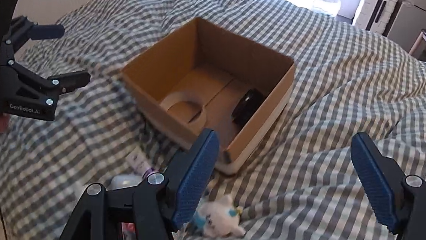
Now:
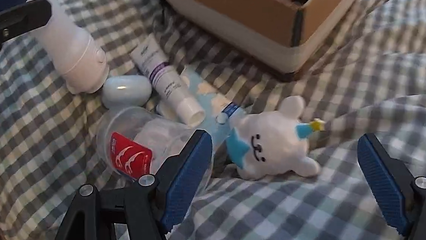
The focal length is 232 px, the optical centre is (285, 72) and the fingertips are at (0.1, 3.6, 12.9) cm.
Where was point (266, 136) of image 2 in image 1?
[212, 215]
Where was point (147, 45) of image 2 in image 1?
[137, 153]
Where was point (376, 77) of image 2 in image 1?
[288, 175]
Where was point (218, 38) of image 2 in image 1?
[184, 148]
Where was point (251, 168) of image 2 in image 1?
[208, 231]
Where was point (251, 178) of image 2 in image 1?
[209, 236]
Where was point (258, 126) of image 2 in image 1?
[208, 210]
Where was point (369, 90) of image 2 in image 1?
[283, 184]
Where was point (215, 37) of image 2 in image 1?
[182, 146]
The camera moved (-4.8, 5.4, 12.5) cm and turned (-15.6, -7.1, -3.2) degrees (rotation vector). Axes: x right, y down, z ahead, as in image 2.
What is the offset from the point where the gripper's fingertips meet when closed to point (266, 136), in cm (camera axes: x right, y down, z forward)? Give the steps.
Match in image 1: (212, 215)
Lens distortion: too large to triangulate
Depth ≈ 14.4 cm
Right of the camera = (x - centre x) × depth / focal length = (266 - 285) × 14.4 / 232 = -1.2 cm
Down from the camera = (y - centre y) × depth / focal length = (136 - 72) × 14.4 / 232 = 4.0 cm
From the fingertips = (right, down, depth) - fingertips = (-1.2, 4.0, 14.4) - (0.1, 3.6, 12.9) = (-1.3, 0.4, 1.5) cm
Between the fingers? maybe
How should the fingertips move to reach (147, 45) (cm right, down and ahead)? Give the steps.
Match in image 1: (137, 153)
Lens distortion: too large to triangulate
Depth ≈ 20.6 cm
Right of the camera ≈ -14.1 cm
Down from the camera ≈ -2.8 cm
From the fingertips = (right, down, depth) - fingertips = (-14.1, -2.8, 20.6) - (0.1, 3.6, 12.9) = (-14.2, -6.4, 7.7) cm
Between the fingers? no
